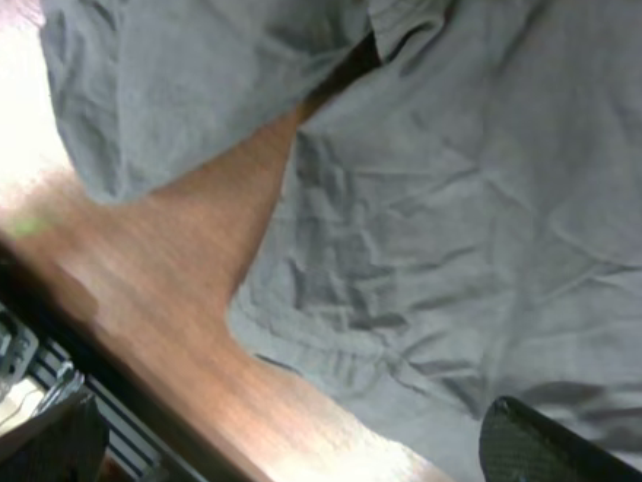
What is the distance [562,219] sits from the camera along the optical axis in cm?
22.6

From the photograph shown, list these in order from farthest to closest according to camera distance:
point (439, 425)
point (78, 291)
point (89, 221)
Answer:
point (78, 291), point (89, 221), point (439, 425)

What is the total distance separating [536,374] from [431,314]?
0.063 metres

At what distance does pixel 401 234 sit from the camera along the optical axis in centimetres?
24.7

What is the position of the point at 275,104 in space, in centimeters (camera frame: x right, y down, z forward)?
(-2.0, -5.9, 20.3)

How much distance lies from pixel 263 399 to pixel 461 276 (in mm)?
162

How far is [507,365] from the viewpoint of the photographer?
0.256 metres

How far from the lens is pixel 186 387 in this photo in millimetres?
341

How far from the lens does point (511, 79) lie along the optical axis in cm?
21.5

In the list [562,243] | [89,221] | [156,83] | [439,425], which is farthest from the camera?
[89,221]

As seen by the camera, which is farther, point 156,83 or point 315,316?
point 315,316

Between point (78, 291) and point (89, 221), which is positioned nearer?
point (89, 221)

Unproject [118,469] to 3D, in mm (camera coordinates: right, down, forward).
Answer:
(-164, 185, 371)

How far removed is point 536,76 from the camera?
211 millimetres

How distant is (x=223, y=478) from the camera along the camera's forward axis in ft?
1.157

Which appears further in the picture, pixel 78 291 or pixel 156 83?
pixel 78 291

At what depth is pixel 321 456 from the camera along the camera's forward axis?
322mm

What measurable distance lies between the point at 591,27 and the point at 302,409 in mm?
261

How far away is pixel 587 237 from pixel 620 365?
0.070 metres

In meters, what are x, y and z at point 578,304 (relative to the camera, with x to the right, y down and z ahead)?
(0.124, 0.031, 0.236)

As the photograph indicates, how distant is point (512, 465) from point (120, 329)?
0.317m

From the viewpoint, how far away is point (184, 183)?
11.15 inches

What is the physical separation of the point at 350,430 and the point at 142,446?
166 millimetres
